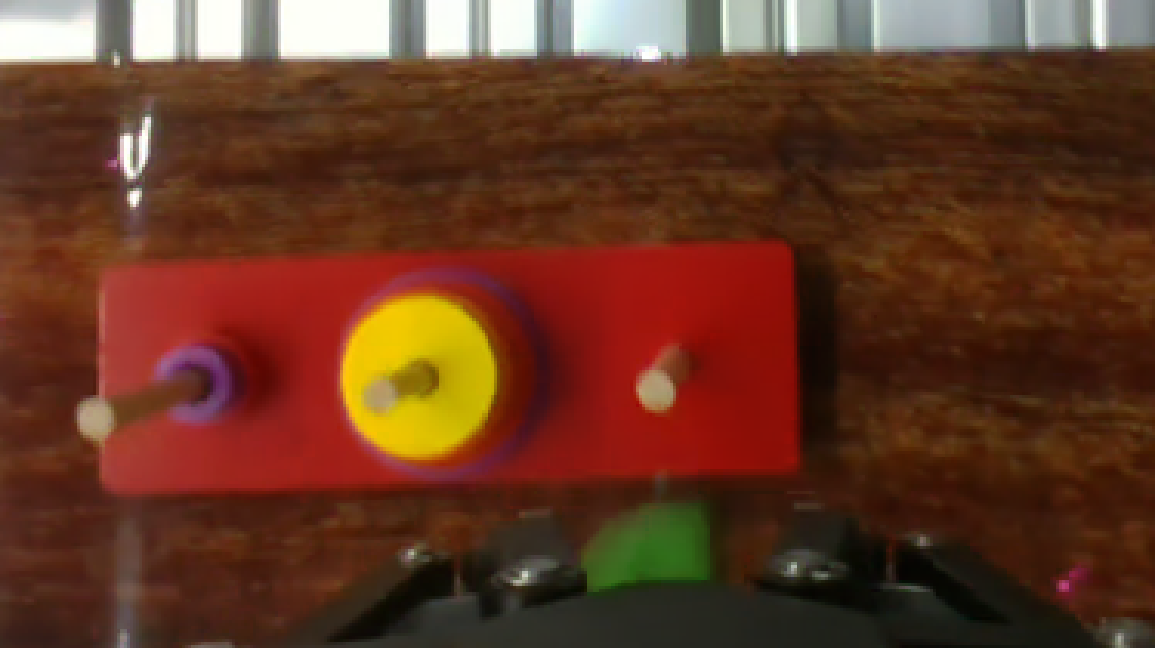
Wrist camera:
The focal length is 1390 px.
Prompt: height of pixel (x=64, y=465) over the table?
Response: 0 mm.

